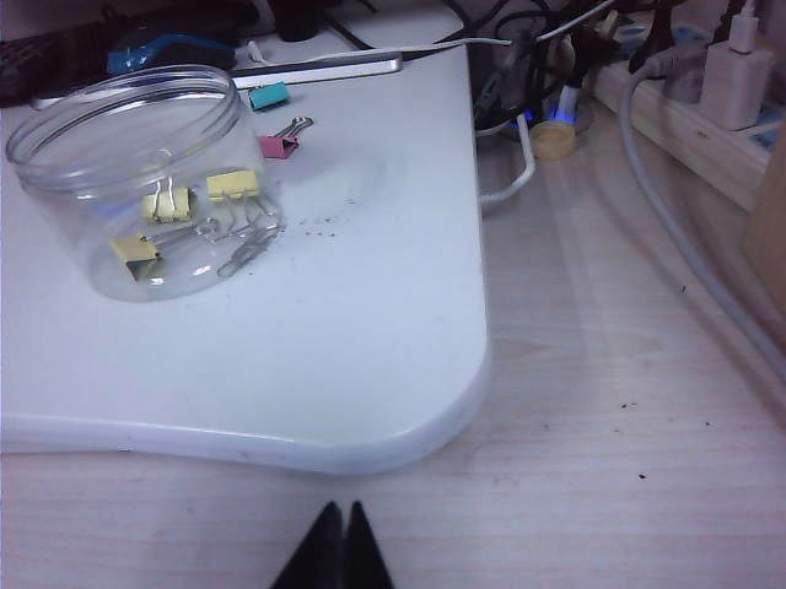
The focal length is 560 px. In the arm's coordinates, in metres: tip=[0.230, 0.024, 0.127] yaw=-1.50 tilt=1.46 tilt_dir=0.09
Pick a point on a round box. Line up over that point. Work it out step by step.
Round box: at (136, 173)
Spot straight below the gripper: below the image
Offset right in the image ≈ -0.101 m
Offset up in the image ≈ 0.151 m
Image right, in the arm's axes = (cos(yaw), sin(yaw)) = (cos(-1.50), sin(-1.50)) = (0.071, -0.997)
Image up, in the arm's axes = (-sin(yaw), cos(yaw)) = (0.997, 0.071)
Move = offset right × image right + offset up × image up = -0.101 × (0.071, -0.997) + 0.151 × (0.997, 0.071) = (0.143, 0.111) m
Target = tip + move = (0.230, 0.024) + (0.143, 0.111) = (0.373, 0.135) m
Distance to move = √(0.143² + 0.111²) = 0.181 m
Lined up before the move (within 0.02 m)? 0.181 ≥ 0.02, so no
